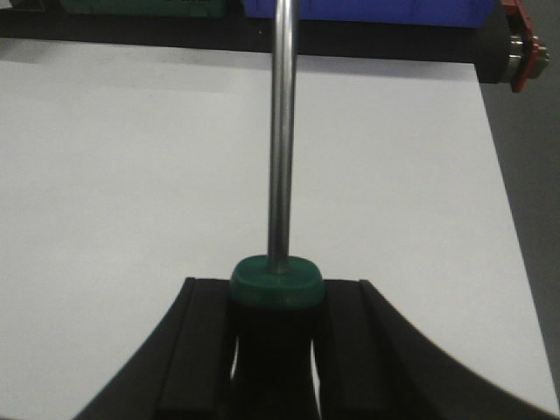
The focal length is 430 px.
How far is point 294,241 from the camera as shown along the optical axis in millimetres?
507

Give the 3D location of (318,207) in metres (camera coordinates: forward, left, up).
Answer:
(0.545, -0.051, -0.016)

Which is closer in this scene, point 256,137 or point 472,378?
point 472,378

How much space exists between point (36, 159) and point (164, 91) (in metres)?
0.233

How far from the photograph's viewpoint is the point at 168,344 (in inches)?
3.50

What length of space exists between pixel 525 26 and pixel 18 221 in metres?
0.879

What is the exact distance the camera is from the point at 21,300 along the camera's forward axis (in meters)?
0.466

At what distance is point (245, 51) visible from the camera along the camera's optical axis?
2.773 ft

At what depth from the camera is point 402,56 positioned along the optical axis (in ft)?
2.605

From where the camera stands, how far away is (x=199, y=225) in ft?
1.742

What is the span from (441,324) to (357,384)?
388mm

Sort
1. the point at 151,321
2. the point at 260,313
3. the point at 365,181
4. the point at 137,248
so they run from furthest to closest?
the point at 365,181, the point at 137,248, the point at 151,321, the point at 260,313

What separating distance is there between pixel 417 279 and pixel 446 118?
31.2 cm

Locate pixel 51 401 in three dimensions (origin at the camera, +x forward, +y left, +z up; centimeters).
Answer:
(39.1, 20.2, -18.4)

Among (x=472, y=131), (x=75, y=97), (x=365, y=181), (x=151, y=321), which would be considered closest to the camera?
(x=151, y=321)

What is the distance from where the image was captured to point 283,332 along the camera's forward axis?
4.21 inches

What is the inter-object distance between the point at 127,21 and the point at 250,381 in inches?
36.60

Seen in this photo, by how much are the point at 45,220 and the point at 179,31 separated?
491 millimetres

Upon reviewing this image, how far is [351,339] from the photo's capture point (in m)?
0.095

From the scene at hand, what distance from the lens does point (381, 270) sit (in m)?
0.475

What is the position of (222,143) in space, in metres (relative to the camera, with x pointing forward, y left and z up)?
(0.647, 0.082, 0.078)

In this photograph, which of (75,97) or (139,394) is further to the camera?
(75,97)

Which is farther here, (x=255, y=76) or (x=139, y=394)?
(x=255, y=76)
